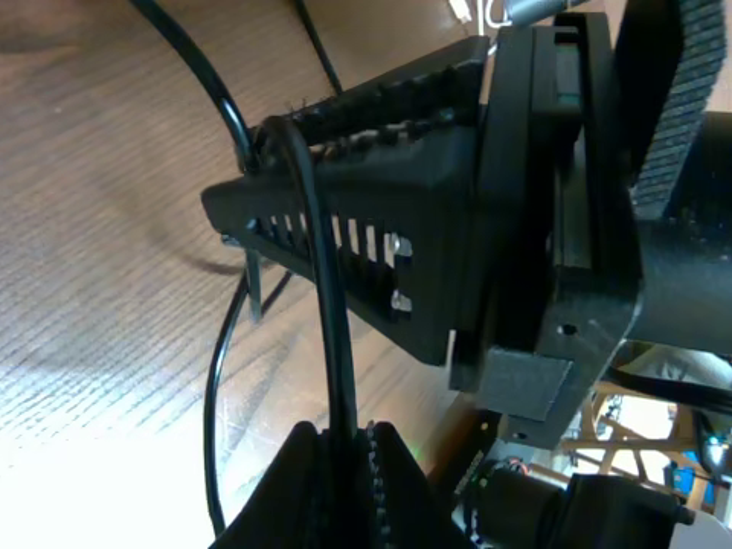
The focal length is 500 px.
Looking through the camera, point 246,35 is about 270 millimetres away.
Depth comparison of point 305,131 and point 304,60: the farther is point 304,60.
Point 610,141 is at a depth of 98 millimetres.
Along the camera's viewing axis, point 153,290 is 239 millimetres out.
